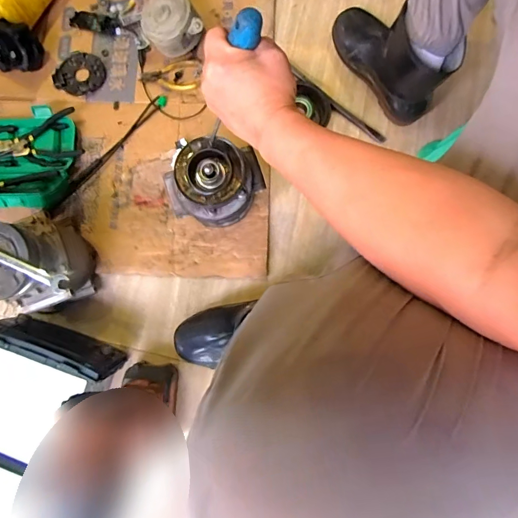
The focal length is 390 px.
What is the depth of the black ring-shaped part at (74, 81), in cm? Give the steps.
Endpoints: (51, 76), (106, 76)
True span ≈ 10.7 cm
Span in the image = 106 - 51 = 55 px
Depth = focal length · true span / span in the image = 390 · 10.7 / 55 = 75.9 cm
